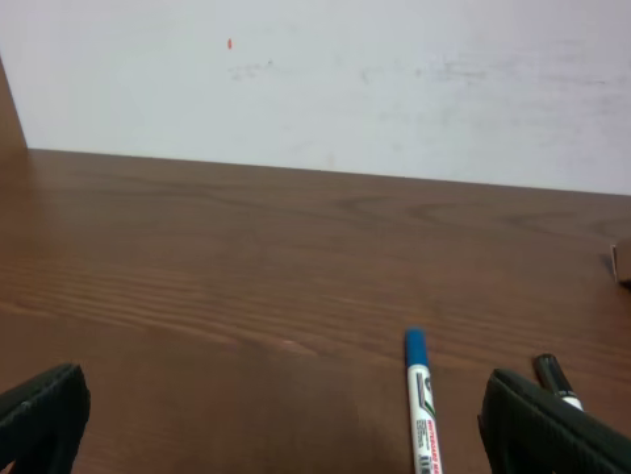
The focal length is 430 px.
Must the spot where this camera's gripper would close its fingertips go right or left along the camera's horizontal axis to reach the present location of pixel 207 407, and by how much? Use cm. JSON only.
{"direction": "left", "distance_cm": 6.5}

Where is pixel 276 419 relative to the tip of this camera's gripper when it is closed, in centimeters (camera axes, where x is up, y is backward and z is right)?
(-8.5, -18.2, -1.7)

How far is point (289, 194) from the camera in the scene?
56.5cm

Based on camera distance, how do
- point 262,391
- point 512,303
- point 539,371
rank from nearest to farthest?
point 262,391, point 539,371, point 512,303

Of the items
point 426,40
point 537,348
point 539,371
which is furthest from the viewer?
point 426,40

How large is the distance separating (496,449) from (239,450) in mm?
203

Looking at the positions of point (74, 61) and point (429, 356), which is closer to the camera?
point (429, 356)

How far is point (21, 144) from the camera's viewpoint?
685 millimetres

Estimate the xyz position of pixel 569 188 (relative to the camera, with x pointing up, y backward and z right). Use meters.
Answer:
(0.064, -0.596, 0.339)

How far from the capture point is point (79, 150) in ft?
2.250

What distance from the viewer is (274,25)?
21.45 inches

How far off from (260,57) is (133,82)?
20.1 cm

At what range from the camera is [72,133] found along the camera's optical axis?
672 mm

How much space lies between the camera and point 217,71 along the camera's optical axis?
0.585 m

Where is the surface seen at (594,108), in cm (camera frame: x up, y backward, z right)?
(15.5, -54.2, 33.7)

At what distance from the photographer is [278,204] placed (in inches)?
21.18

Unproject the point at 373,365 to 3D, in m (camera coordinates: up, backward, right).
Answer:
(-0.095, -0.321, 0.043)

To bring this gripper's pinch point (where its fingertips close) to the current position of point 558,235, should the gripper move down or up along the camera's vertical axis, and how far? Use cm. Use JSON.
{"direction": "up", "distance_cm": 3.6}

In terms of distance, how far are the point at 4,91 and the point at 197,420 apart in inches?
25.95

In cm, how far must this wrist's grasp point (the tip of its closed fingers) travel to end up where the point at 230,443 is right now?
19.6

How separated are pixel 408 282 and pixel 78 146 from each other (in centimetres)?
58.7

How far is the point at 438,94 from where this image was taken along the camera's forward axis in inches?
21.98

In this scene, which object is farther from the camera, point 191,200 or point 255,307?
point 191,200

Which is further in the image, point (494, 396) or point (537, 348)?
point (537, 348)

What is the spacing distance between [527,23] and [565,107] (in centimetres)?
11.4

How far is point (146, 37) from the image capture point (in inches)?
22.62

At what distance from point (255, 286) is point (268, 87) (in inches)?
12.40
